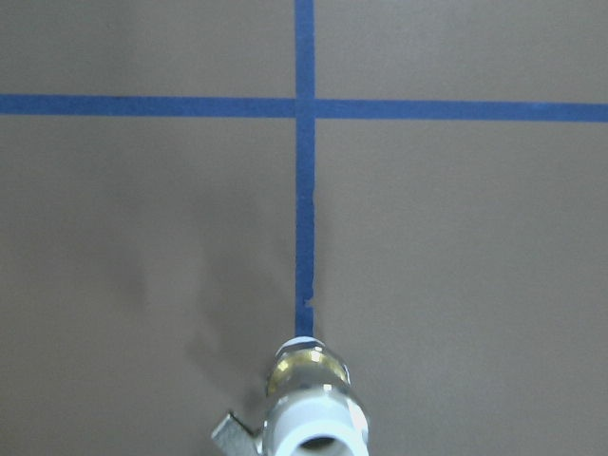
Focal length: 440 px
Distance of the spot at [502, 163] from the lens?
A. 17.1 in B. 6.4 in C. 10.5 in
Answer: C
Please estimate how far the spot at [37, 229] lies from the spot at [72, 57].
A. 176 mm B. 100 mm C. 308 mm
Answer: B
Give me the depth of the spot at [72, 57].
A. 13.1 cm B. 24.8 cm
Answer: B
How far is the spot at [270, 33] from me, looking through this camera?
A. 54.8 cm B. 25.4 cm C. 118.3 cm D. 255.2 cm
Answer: B
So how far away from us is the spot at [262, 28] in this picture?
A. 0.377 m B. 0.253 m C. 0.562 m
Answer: B
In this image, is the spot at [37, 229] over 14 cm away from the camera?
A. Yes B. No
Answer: A
